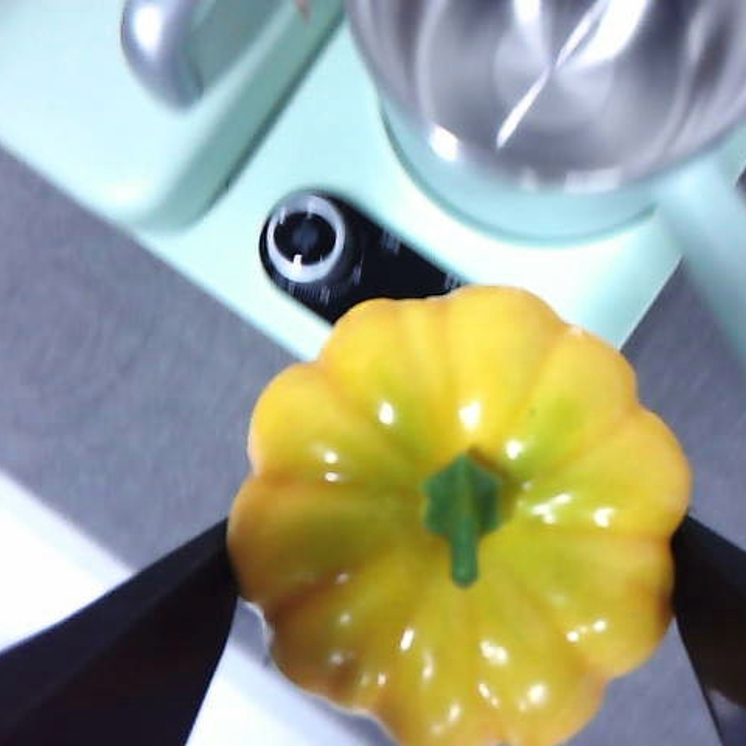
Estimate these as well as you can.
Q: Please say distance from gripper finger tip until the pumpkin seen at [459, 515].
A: Looks like 25 mm.
